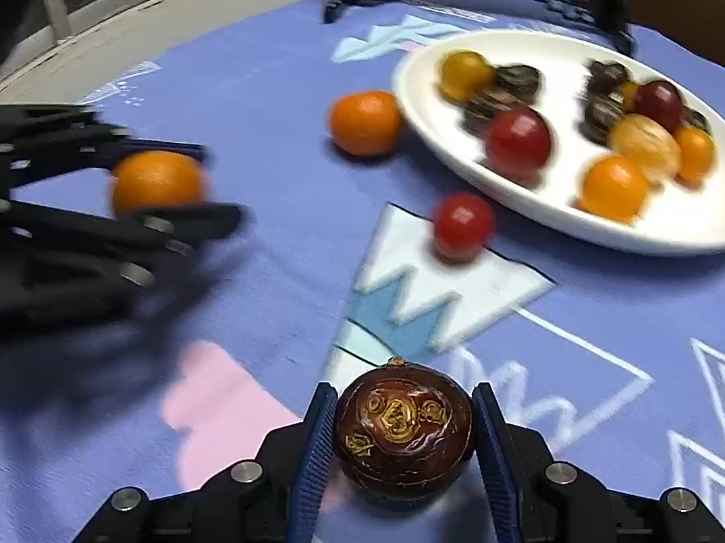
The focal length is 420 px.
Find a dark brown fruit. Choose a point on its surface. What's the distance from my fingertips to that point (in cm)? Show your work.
Where the fingertips would meet: pixel (409, 403), depth ≈ 12.9 cm
Dark brown fruit: pixel (404, 432), depth ≈ 10.3 cm
Ahead = object depth - fingertip depth = 10.3 - 12.9 = -2.6 cm
Right of the fingertips ≈ -0.2 cm
Down from the fingertips ≈ 0.0 cm
Total distance = sqrt(ahead^2 + right^2 + down^2) = sqrt((-2.6)^2 + (-0.2)^2 + 0.0^2) = 2.6 cm
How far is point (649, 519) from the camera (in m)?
0.065
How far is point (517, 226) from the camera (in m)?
0.201
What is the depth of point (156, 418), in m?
0.135
